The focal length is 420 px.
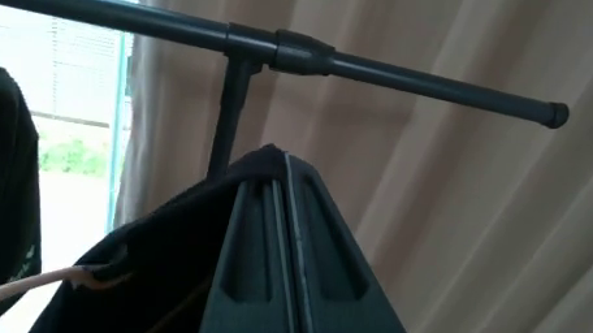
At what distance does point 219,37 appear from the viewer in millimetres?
326

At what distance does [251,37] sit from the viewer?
328 millimetres

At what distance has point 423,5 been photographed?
1.885ft

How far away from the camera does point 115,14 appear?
0.309 m

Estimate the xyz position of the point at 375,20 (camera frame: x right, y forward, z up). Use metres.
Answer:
(0.103, 0.586, 0.195)

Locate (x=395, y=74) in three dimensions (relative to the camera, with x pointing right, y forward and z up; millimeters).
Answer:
(83, 372, 77)

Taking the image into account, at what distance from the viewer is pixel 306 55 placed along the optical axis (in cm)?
33.7

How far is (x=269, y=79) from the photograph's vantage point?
564 mm

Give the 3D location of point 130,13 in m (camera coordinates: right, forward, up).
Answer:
(-0.127, 0.312, 0.117)

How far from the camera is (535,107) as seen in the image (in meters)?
0.409

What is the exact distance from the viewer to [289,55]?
33.4cm

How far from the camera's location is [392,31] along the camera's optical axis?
588 mm
